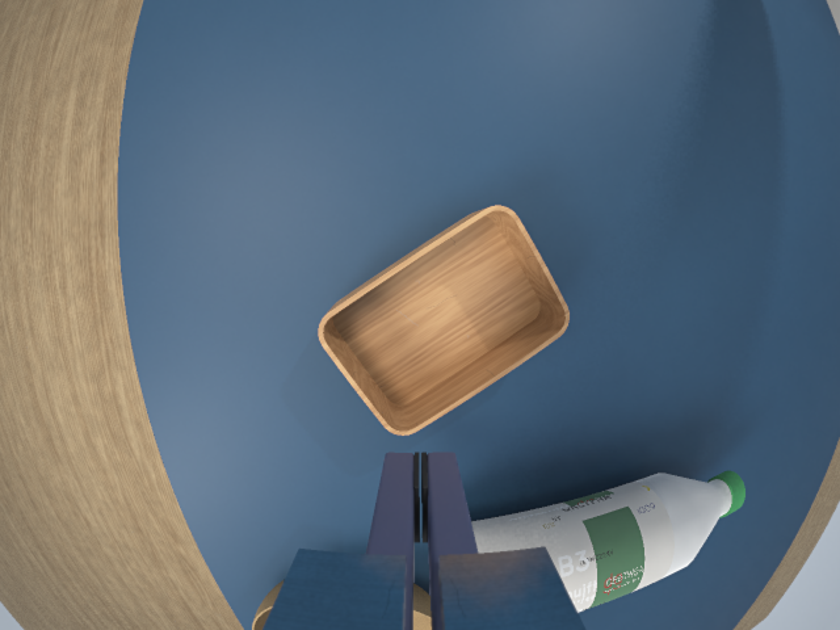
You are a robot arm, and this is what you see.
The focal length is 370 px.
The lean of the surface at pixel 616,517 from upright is 14 deg.
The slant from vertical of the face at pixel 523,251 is 0 deg.
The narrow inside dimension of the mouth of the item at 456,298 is 5 cm.
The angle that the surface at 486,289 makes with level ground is 0 deg.
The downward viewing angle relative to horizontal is 78 deg.
